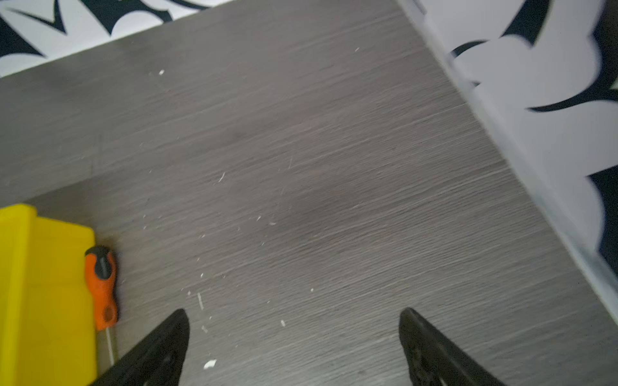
the screwdriver seen at x=101, y=284 distance from viewpoint: 235 millimetres
the point at x=315, y=154 depth value: 275 millimetres
measured distance the screwdriver seen at x=101, y=284 to the point at x=166, y=124: 202 millimetres
